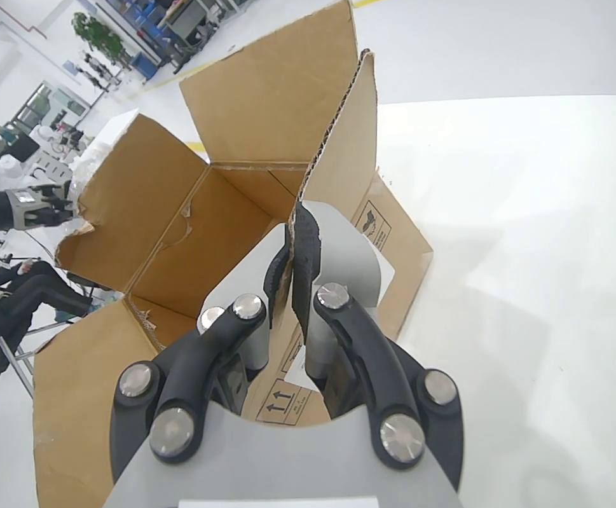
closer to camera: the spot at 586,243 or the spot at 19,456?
the spot at 586,243
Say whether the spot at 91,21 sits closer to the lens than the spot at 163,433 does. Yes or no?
no
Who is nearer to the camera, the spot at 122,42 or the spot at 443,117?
the spot at 443,117
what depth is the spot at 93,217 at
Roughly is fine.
0.36 metres
